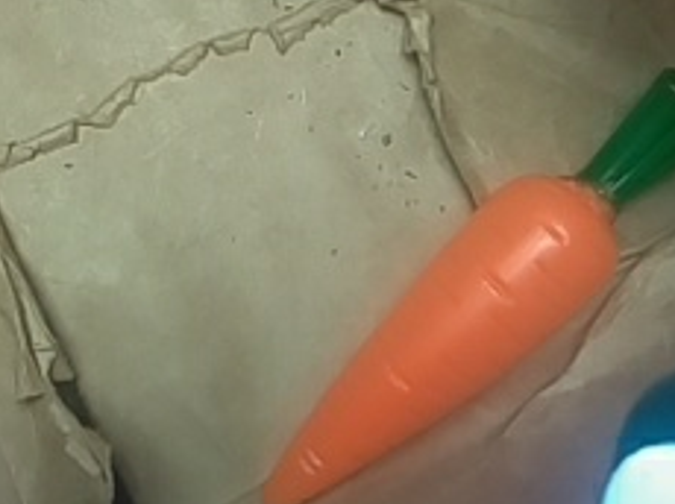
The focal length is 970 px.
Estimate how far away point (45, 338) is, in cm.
21.6
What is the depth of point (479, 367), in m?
0.20
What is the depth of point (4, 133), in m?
0.23
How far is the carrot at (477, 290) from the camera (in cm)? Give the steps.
Real span ≈ 2.8 cm
Endpoints: (440, 253), (536, 349)
Apparent span = √((536 - 440)² + (349 - 253)²) = 136 px
Distance from the camera = focal length × real span / apparent span = 970 × 2.8 / 136 = 20.0 cm
